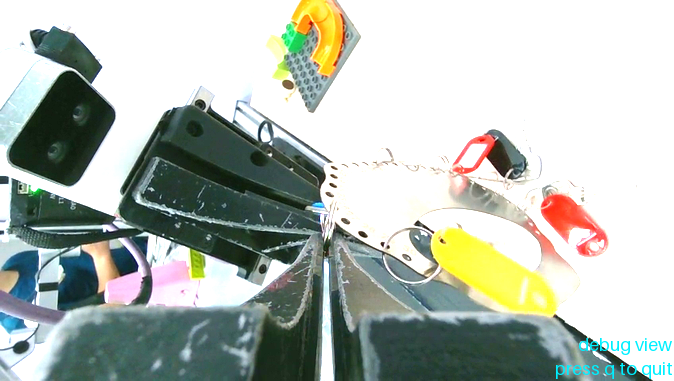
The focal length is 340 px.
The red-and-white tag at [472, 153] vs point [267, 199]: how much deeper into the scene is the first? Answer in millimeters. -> Relative to the camera, the red-and-white tag at [472, 153] is deeper than point [267, 199] by 112 millimetres.
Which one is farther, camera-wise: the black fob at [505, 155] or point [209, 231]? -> Between point [209, 231] and the black fob at [505, 155], the one that lies farther from the camera is the black fob at [505, 155].
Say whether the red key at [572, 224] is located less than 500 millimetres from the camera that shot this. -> yes
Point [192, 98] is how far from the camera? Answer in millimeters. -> In this image, the depth of point [192, 98] is roughly 178 millimetres.
